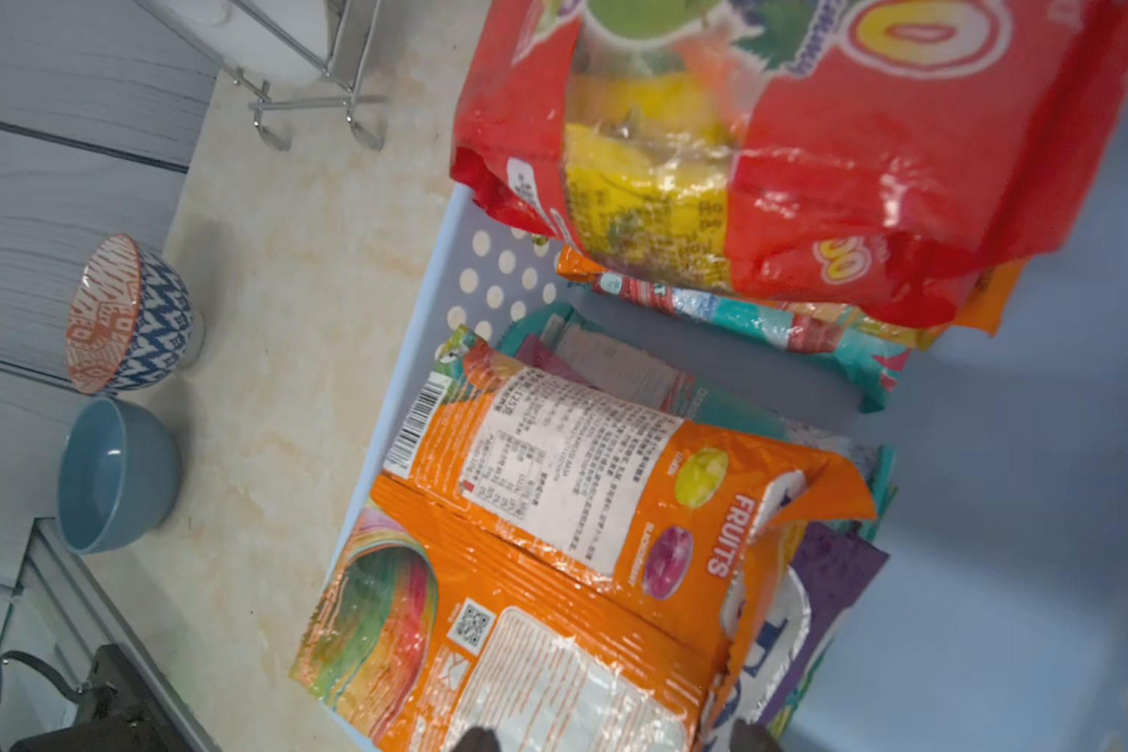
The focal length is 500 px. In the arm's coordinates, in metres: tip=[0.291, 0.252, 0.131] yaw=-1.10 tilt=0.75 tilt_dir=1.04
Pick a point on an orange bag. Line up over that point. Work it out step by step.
Orange bag: pixel (548, 578)
Going straight down, the gripper lands at: (664, 700)
Gap right in the image ~ -0.035 m
Gap up in the image ~ 0.024 m
Image right, in the arm's axes = (cos(yaw), sin(yaw)) = (cos(-1.10), sin(-1.10)) = (0.454, -0.891)
Image up, in the arm's axes = (-sin(yaw), cos(yaw)) = (0.891, 0.454)
Move = gap right * image right + gap up * image up = -0.035 * (0.454, -0.891) + 0.024 * (0.891, 0.454) = (0.005, 0.042) m
Target = tip + move = (0.291, 0.252) + (0.005, 0.042) = (0.296, 0.294) m
Length of the move = sqrt(0.005**2 + 0.042**2) = 0.042 m
Lined up before moving (within 0.02 m)? 0.042 >= 0.02, so no
